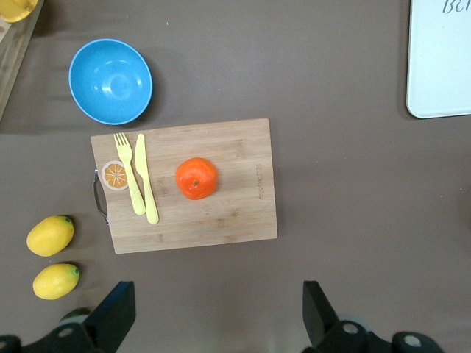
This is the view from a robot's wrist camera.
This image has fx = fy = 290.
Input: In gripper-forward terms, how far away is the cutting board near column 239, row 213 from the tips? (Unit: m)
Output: About 0.394 m
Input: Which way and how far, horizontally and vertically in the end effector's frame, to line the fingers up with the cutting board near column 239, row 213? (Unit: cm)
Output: Right by 1.3 cm, down by 3.9 cm
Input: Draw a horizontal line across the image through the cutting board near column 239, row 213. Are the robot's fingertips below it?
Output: Yes
